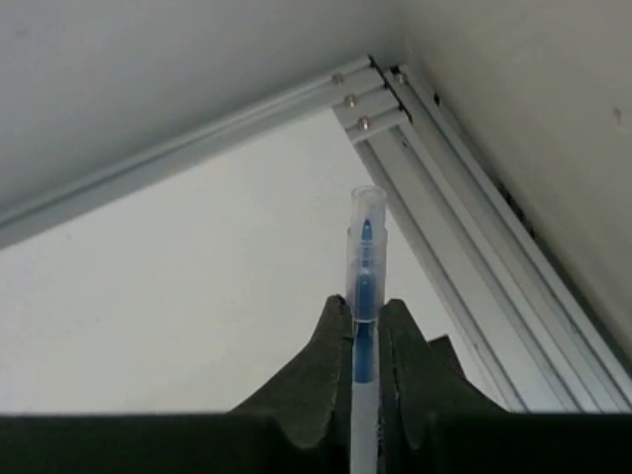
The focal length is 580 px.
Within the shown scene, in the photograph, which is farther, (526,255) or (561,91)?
(526,255)

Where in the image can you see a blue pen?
[366, 249]

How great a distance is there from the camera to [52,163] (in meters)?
0.513

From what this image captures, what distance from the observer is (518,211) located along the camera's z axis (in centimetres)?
44.7

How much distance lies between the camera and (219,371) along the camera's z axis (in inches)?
15.54

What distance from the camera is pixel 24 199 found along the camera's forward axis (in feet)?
1.715

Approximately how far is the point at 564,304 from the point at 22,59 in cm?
42.6

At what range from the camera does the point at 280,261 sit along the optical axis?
427 mm

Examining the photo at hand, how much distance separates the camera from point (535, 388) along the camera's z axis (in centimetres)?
36.2

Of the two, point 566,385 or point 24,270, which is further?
point 24,270

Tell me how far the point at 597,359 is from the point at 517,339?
0.181ft

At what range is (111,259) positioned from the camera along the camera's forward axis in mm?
459

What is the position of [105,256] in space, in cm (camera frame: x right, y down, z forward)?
(-15.9, 1.5, 46.2)

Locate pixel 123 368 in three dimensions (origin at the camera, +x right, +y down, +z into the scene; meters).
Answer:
(-0.130, 0.089, 0.412)

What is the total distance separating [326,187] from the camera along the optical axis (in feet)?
1.478

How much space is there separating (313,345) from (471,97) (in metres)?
0.369

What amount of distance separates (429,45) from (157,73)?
0.224 m

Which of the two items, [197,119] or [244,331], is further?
[197,119]
